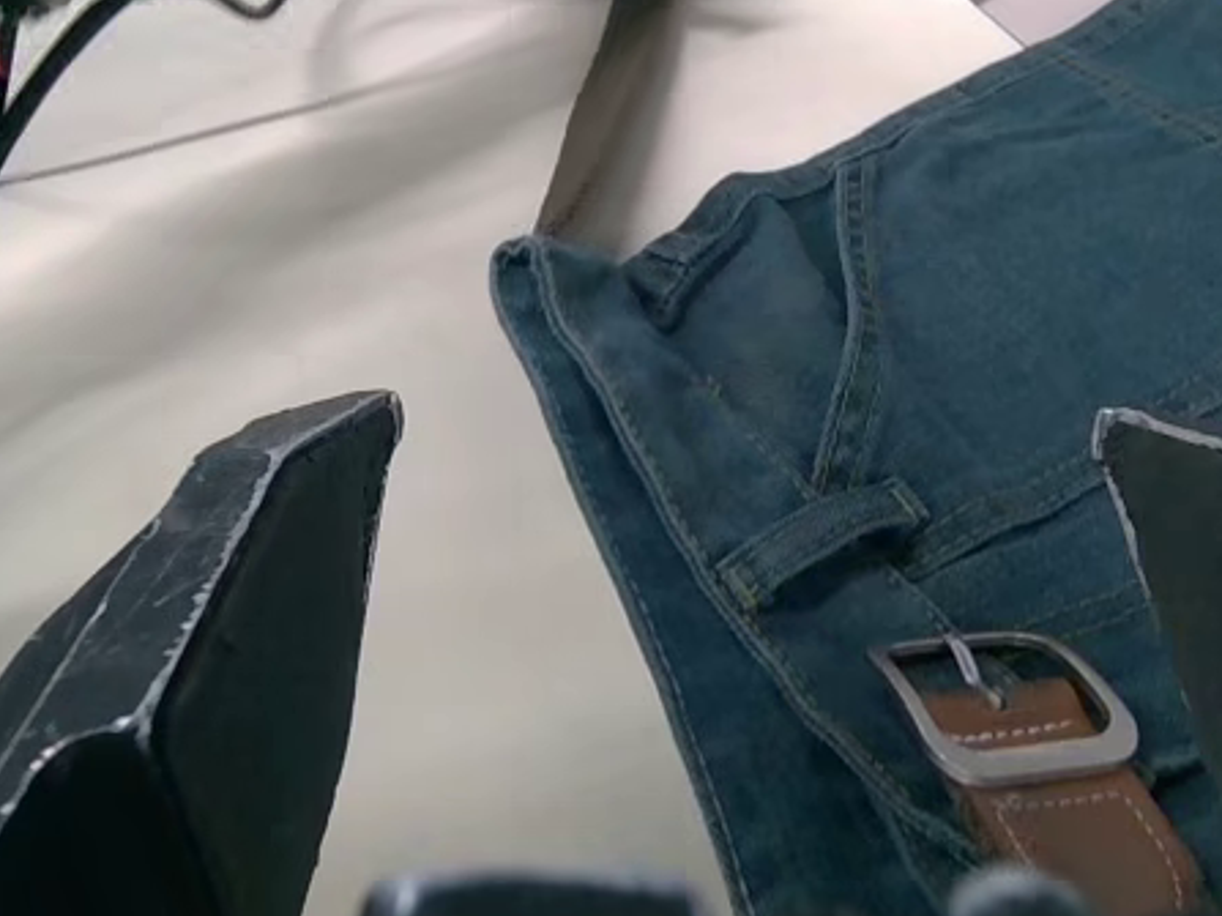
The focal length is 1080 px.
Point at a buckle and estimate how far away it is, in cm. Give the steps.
Position in the image: (1023, 764)
Edge pixels: (912, 720), (1113, 692)
Size in the image = √((1113 − 912)² + (720 − 692)²) = 203 px
True size ≈ 3.6 cm
Depth = focal length × true size ÷ size in the image = 1080 × 3.6 ÷ 203 = 19.2 cm
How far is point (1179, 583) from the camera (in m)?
0.09
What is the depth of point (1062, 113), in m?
0.36
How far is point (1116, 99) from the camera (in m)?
0.37
